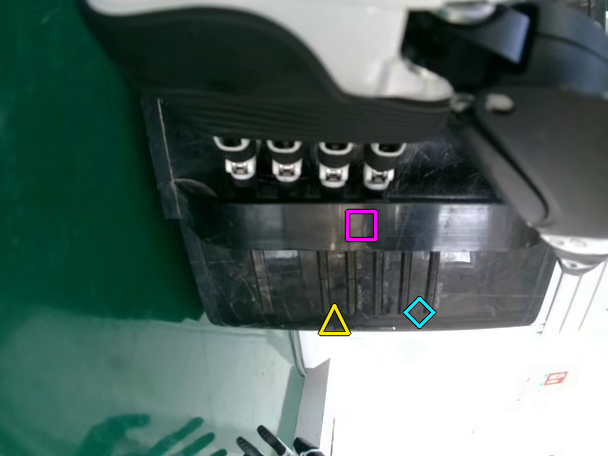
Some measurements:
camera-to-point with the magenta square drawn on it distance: 7 inches
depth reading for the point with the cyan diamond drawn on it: 10 inches
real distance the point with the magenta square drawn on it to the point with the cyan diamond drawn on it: 4 inches
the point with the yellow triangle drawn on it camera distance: 10 inches
